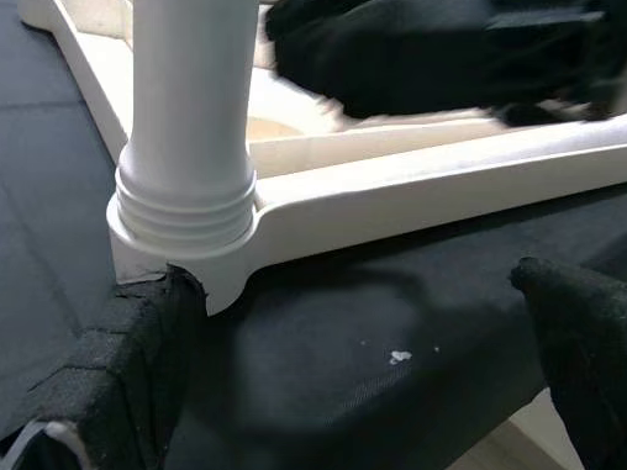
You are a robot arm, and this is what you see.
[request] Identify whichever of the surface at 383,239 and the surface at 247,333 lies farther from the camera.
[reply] the surface at 383,239
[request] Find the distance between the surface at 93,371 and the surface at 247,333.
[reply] 11.0 cm
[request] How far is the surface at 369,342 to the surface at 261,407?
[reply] 4.8 cm
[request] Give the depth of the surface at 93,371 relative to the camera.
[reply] 6.6 cm
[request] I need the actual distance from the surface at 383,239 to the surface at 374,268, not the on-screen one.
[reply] 1.8 cm
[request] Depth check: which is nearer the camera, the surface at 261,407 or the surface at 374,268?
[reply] the surface at 261,407
